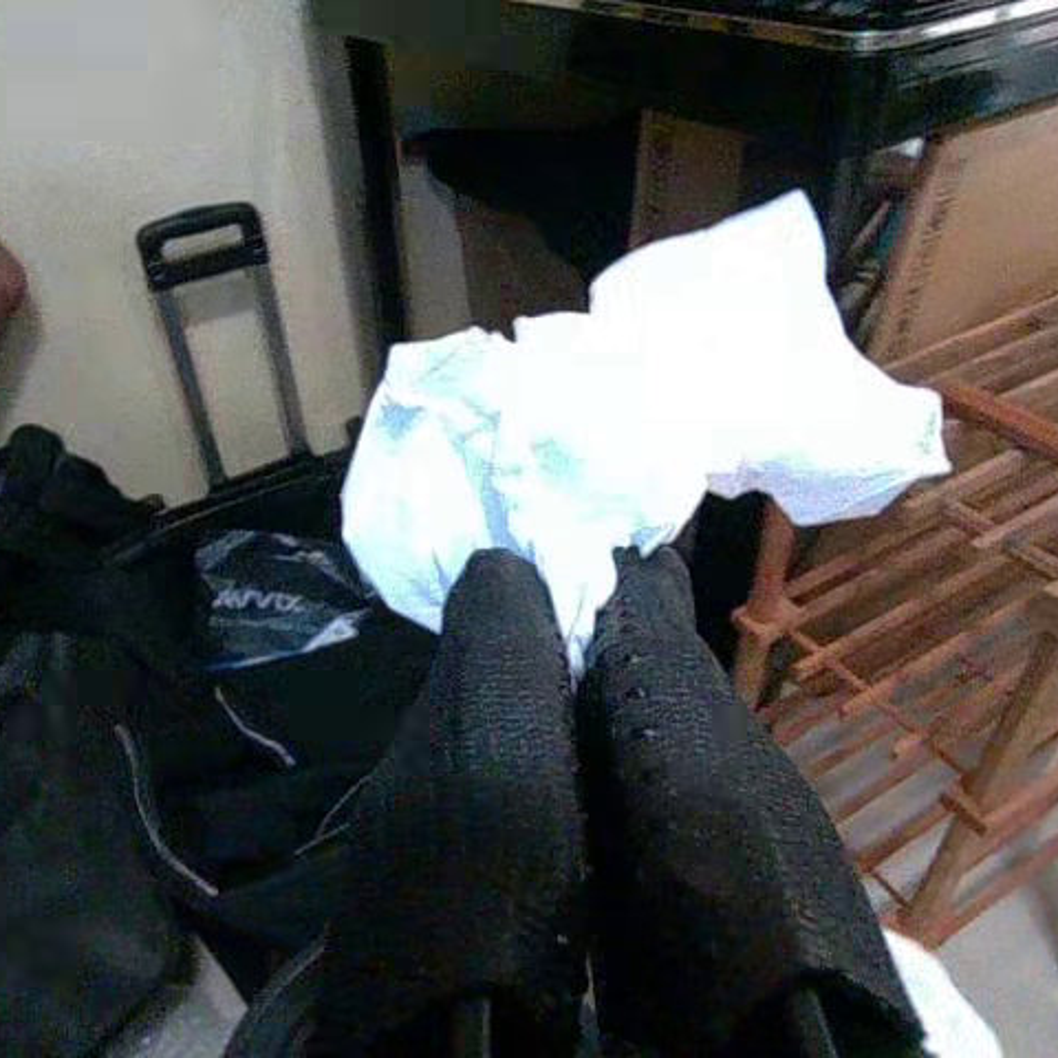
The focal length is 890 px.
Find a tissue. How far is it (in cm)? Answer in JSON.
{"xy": [633, 430], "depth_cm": 10.3}
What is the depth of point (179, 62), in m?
0.94
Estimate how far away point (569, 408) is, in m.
0.10
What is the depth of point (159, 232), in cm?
95.6
